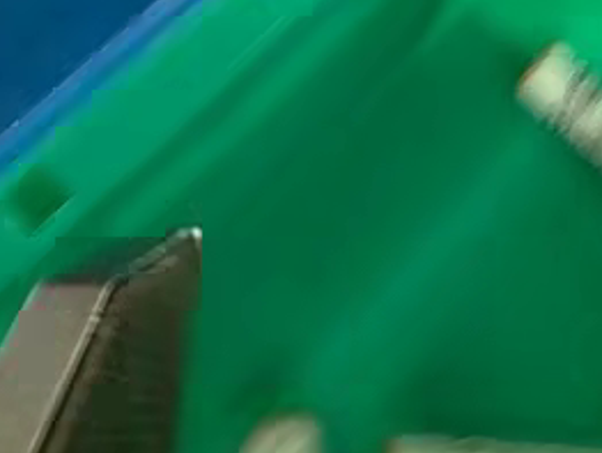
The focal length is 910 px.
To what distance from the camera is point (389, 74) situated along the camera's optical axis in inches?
8.32

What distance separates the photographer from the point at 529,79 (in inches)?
8.45

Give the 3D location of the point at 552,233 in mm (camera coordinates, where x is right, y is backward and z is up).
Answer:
(59, -212, -2)

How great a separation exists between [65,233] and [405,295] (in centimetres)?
10.1

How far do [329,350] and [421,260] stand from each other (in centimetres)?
3.0

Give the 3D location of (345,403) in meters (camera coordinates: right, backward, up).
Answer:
(0.010, -0.193, -0.037)

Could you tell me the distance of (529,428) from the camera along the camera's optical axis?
0.196 meters

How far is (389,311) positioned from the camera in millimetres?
201

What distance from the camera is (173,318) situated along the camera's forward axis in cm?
8.9

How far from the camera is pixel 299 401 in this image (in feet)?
0.628

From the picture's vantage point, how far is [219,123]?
0.451 ft

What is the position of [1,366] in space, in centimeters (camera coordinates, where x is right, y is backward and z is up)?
(-2.2, -6.8, -1.0)

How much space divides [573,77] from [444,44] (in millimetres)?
32

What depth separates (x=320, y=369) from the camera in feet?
0.638

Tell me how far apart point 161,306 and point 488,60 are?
155mm

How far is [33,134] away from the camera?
0.435 ft

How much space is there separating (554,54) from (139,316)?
0.163 m
